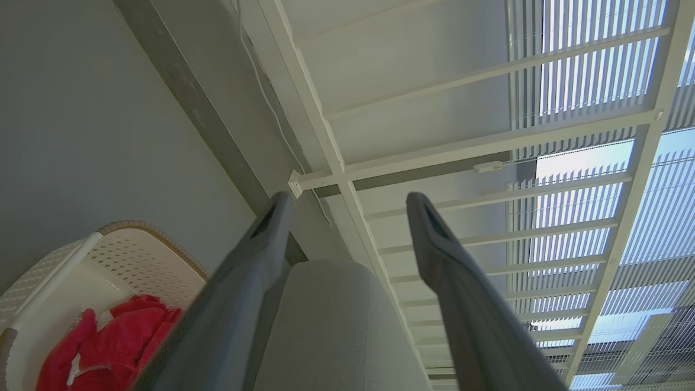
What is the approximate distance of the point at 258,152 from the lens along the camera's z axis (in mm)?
756

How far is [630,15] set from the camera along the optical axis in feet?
2.111

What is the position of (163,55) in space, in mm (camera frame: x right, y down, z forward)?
(-362, -276, 540)

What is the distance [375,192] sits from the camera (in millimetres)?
1134

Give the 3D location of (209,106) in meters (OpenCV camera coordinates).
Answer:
(-0.298, -0.193, 0.607)

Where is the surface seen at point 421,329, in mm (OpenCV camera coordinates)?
(391, 712, 1572)

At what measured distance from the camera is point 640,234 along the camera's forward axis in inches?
42.33

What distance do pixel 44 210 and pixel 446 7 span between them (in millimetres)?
942

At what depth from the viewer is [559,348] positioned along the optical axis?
1.537 m

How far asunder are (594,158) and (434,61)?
1.886ft

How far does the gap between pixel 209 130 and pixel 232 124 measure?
52 mm

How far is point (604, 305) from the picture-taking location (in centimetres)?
135.4

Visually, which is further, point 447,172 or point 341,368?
point 447,172

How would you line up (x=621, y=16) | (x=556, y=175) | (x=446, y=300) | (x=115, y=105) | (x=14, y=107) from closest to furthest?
(x=446, y=300)
(x=14, y=107)
(x=115, y=105)
(x=621, y=16)
(x=556, y=175)

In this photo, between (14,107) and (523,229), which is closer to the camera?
(14,107)

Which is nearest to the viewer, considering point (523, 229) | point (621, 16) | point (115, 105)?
point (115, 105)

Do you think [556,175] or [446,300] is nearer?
[446,300]

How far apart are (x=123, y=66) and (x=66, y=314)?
0.415 metres

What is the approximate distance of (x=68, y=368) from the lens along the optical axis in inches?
12.57

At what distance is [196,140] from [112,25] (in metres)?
0.253

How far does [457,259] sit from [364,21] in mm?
646

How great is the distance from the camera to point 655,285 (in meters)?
1.235

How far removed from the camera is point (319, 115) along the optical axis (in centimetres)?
73.7
